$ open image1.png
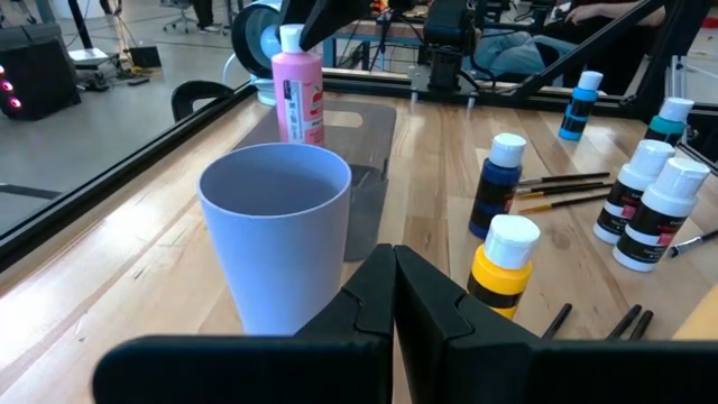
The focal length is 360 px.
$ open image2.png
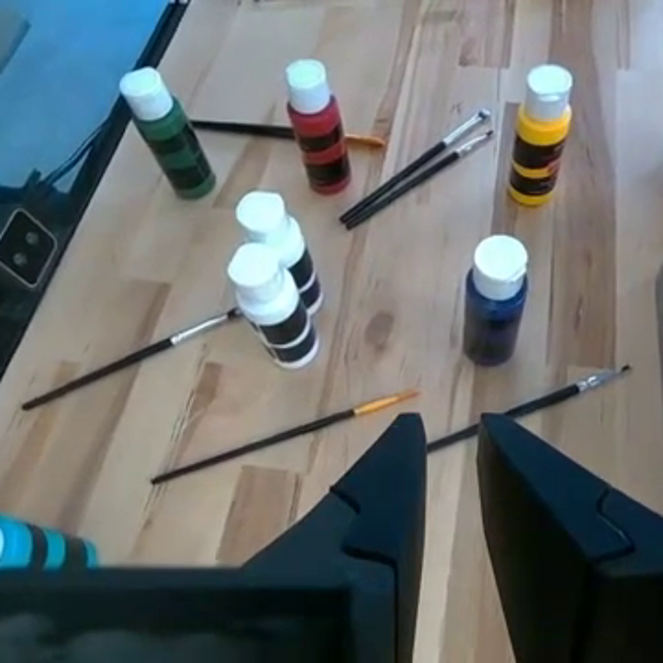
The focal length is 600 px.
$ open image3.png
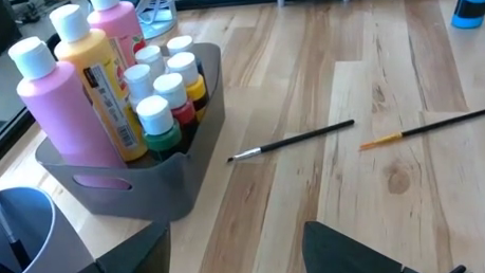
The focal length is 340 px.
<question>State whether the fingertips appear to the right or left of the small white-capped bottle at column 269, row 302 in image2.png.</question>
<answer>Right</answer>
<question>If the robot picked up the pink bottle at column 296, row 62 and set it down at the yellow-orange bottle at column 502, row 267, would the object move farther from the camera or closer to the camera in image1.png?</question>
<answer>Closer</answer>
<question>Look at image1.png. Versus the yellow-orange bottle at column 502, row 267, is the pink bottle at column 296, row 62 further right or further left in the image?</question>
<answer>Left</answer>
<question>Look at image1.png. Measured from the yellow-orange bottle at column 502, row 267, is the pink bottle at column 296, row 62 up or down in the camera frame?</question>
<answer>Up</answer>
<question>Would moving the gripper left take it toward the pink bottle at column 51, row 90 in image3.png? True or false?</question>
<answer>True</answer>
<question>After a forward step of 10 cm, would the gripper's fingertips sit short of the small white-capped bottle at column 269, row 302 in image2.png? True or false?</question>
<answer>True</answer>
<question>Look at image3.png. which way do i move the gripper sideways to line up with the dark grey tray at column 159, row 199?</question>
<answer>Left</answer>
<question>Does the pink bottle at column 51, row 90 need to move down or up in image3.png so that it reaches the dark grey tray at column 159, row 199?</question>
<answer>Down</answer>
